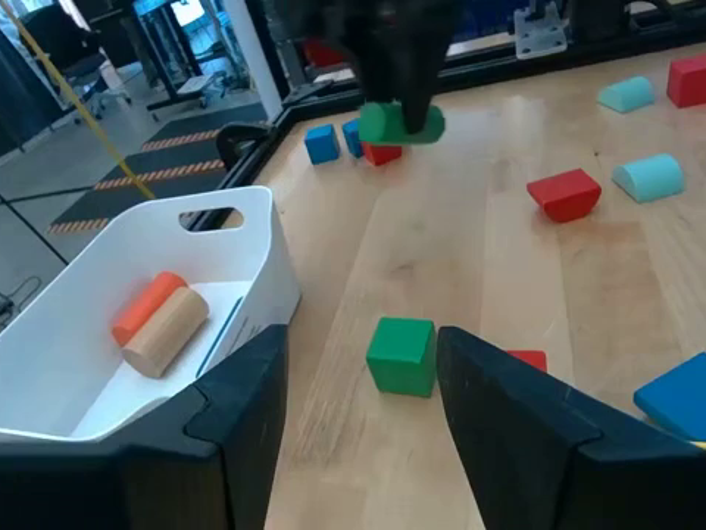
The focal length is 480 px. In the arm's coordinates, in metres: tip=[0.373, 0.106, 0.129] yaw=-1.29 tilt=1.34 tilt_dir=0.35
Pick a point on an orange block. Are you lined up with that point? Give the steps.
Orange block: pixel (149, 299)
Going straight down, the gripper lands: below the picture
Gap right in the picture ≈ -0.172 m
Gap up in the picture ≈ 0.200 m
Picture right, in the arm's axes = (cos(yaw), sin(yaw)) = (cos(-1.29), sin(-1.29)) = (0.277, -0.961)
Picture up, in the arm's axes = (-sin(yaw), cos(yaw)) = (0.961, 0.277)
Move = gap right * picture right + gap up * picture up = -0.172 * (0.277, -0.961) + 0.200 * (0.961, 0.277) = (0.145, 0.221) m
New position = tip + move = (0.373, 0.106) + (0.145, 0.221) = (0.518, 0.327) m
Distance to move = sqrt(0.145^2 + 0.221^2) = 0.264 m
Lined up (within 0.02 m)? 0.264 >= 0.02, so no
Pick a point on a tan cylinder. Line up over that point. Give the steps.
Tan cylinder: pixel (166, 331)
Going straight down, the gripper lands: below the picture
Gap right in the picture ≈ -0.151 m
Gap up in the picture ≈ 0.164 m
Picture right, in the arm's axes = (cos(yaw), sin(yaw)) = (cos(-1.29), sin(-1.29)) = (0.277, -0.961)
Picture up, in the arm's axes = (-sin(yaw), cos(yaw)) = (0.961, 0.277)
Move = gap right * picture right + gap up * picture up = -0.151 * (0.277, -0.961) + 0.164 * (0.961, 0.277) = (0.116, 0.191) m
New position = tip + move = (0.373, 0.106) + (0.116, 0.191) = (0.489, 0.297) m
Distance to move = sqrt(0.116^2 + 0.191^2) = 0.223 m
Lined up to begin with (within 0.02 m)? 0.223 >= 0.02, so no
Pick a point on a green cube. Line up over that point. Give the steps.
Green cube: pixel (400, 355)
Going straight down, the gripper lands: below the picture
Gap right in the picture ≈ -0.001 m
Gap up in the picture ≈ 0.097 m
Picture right, in the arm's axes = (cos(yaw), sin(yaw)) = (cos(-1.29), sin(-1.29)) = (0.277, -0.961)
Picture up, in the arm's axes = (-sin(yaw), cos(yaw)) = (0.961, 0.277)
Move = gap right * picture right + gap up * picture up = -0.001 * (0.277, -0.961) + 0.097 * (0.961, 0.277) = (0.093, 0.028) m
New position = tip + move = (0.373, 0.106) + (0.093, 0.028) = (0.466, 0.134) m
Distance to move = sqrt(0.093^2 + 0.028^2) = 0.097 m
Lined up to begin with (within 0.02 m)? 0.097 >= 0.02, so no
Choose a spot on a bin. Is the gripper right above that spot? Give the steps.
Bin: pixel (275, 280)
Going straight down, the gripper lands: below the picture
Gap right in the picture ≈ -0.069 m
Gap up in the picture ≈ 0.174 m
Picture right, in the arm's axes = (cos(yaw), sin(yaw)) = (cos(-1.29), sin(-1.29)) = (0.277, -0.961)
Picture up, in the arm's axes = (-sin(yaw), cos(yaw)) = (0.961, 0.277)
Move = gap right * picture right + gap up * picture up = -0.069 * (0.277, -0.961) + 0.174 * (0.961, 0.277) = (0.148, 0.115) m
New position = tip + move = (0.373, 0.106) + (0.148, 0.115) = (0.521, 0.221) m
Distance to move = sqrt(0.148^2 + 0.115^2) = 0.187 m
Lined up (within 0.02 m)? 0.187 >= 0.02, so no
